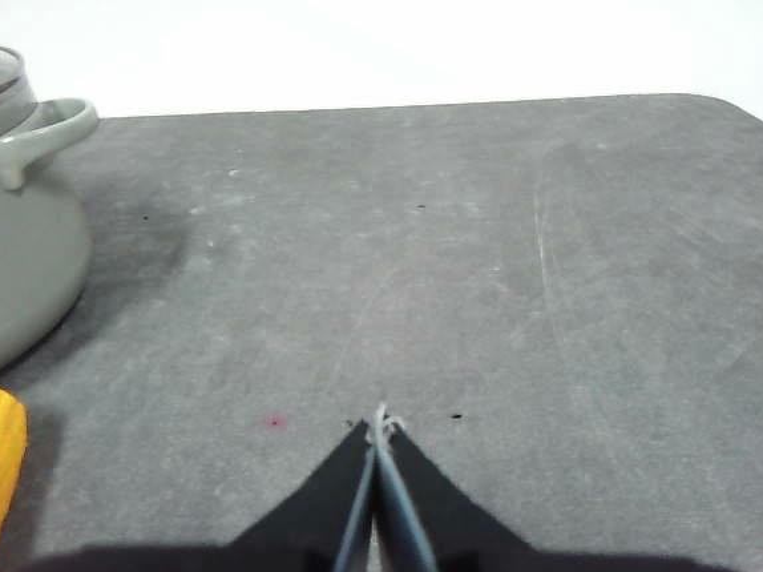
To grab the pot seen at (16, 222), should the gripper move toward the right or left side of the image?
A: right
B: left
B: left
If the camera pans steadily, which direction, right or left, makes the pot seen at (16, 222) drop out of view soonest?
A: right
B: left
A: right
